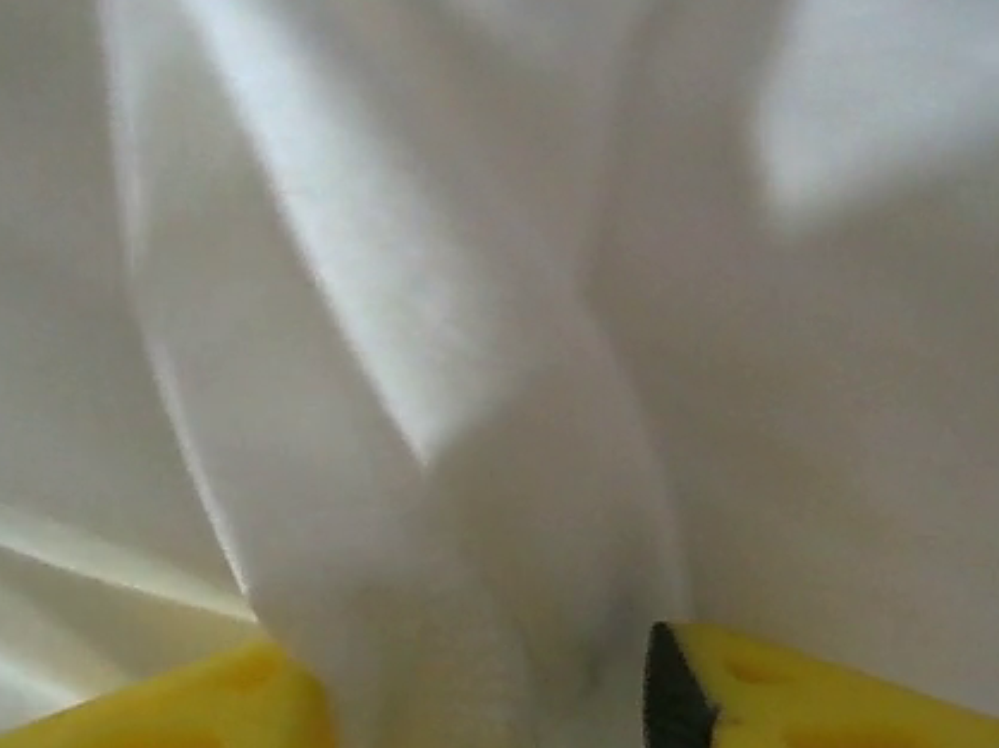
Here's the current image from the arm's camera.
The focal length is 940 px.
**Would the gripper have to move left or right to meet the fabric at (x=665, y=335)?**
I'd say right.

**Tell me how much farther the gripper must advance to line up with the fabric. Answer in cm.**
1.7 cm in the pointing direction.

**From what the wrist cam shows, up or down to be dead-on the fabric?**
The answer is up.

